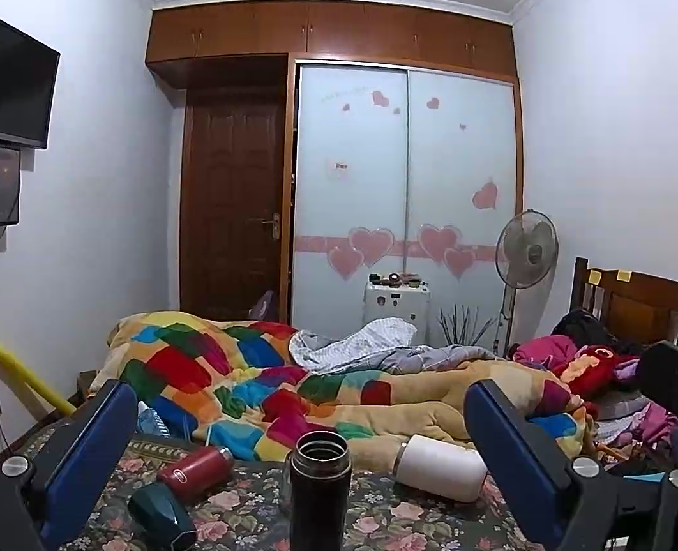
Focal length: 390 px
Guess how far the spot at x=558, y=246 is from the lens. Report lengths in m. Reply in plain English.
About 1.96 m.
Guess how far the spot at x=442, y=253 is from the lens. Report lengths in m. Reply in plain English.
About 2.44 m.
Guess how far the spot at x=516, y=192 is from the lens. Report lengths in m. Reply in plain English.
About 2.41 m.
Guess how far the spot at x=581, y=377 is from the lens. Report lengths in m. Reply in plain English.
About 1.06 m.
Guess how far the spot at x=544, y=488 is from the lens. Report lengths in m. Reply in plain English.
About 0.07 m.
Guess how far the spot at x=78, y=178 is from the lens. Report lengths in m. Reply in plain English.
About 1.61 m.
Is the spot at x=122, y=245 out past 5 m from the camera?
No.
